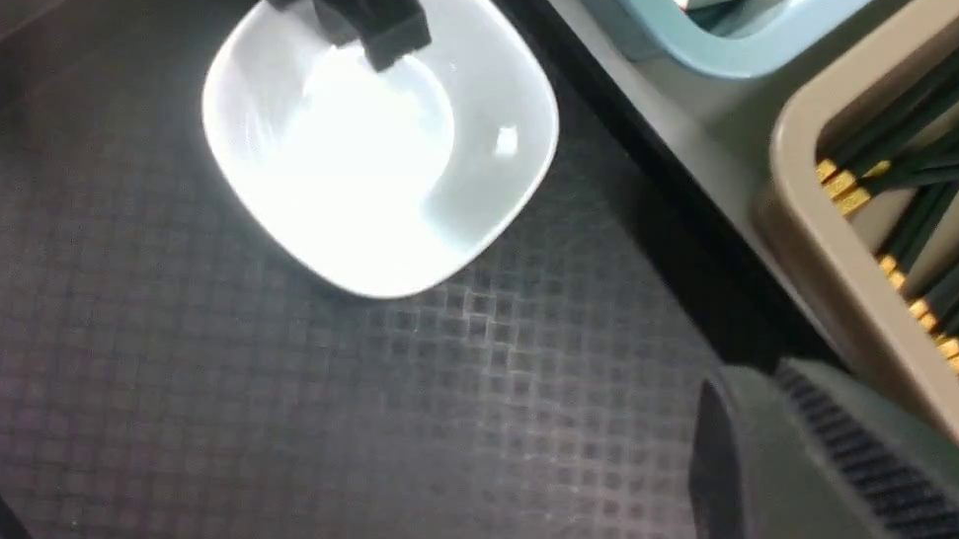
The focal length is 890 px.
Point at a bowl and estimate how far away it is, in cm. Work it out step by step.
Pixel: (383, 165)
Endpoints: (264, 227), (496, 7)
Span in the image = √((496 - 264)² + (227 - 7)²) = 320 px
Real span ≈ 12.4 cm
Distance from the camera = focal length × real span / span in the image = 890 × 12.4 / 320 = 34.5 cm
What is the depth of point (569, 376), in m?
0.348
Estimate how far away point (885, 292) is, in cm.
29.1
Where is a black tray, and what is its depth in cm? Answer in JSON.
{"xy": [137, 387], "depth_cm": 33.1}
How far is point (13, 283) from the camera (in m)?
0.333
